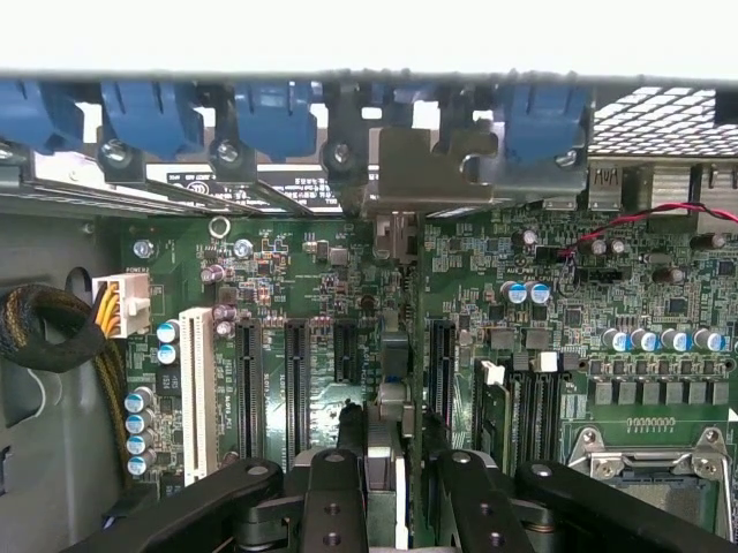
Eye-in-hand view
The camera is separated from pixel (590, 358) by 19.8 cm.
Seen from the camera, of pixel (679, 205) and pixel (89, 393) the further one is pixel (89, 393).
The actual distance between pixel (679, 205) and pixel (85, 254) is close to 21.0 cm.
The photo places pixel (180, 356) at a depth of 18.9 cm.
